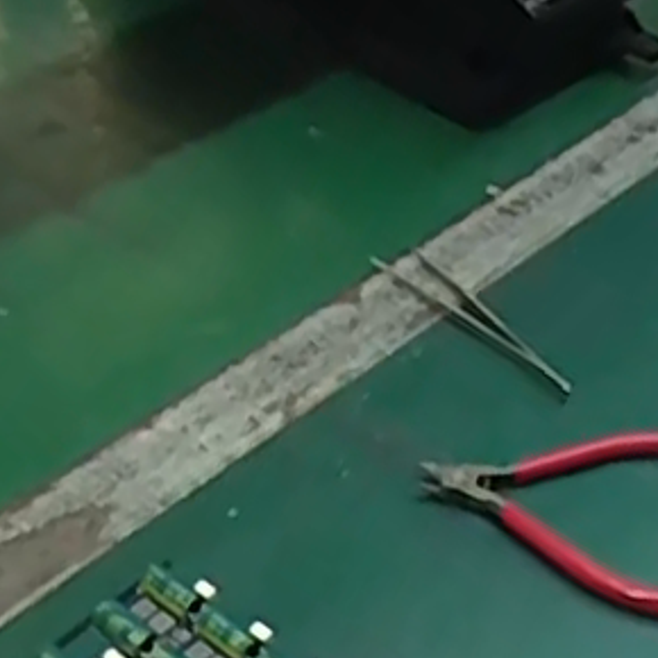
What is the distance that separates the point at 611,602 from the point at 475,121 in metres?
0.40

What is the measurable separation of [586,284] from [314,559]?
208 mm

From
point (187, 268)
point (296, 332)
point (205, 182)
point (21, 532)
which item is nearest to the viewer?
point (21, 532)

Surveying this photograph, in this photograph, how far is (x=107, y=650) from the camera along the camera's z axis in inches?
15.44

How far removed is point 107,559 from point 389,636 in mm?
117

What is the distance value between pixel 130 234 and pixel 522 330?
0.23m

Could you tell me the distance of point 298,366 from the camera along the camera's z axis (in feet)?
1.95

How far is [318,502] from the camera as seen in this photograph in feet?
1.69

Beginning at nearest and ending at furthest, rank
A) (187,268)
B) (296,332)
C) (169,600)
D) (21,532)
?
(169,600)
(21,532)
(296,332)
(187,268)

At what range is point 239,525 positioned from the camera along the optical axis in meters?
0.51

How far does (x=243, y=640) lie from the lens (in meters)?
0.39

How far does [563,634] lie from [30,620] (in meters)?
0.20

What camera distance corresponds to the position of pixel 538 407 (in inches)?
22.05

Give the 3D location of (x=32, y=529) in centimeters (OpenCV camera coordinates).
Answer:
(-11.6, 7.9, 51.7)

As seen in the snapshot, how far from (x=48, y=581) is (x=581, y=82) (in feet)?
1.59

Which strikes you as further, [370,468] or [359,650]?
[370,468]

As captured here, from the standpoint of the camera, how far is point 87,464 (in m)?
0.55

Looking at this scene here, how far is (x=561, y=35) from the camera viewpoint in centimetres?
78.7

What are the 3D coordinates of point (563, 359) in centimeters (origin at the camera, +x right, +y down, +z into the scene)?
(10.4, 1.4, 57.6)

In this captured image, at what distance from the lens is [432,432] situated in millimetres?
543

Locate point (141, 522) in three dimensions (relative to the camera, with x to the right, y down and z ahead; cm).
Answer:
(-7.4, 7.7, 52.1)

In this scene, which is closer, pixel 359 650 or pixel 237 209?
pixel 359 650

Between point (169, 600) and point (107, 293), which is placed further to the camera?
point (107, 293)
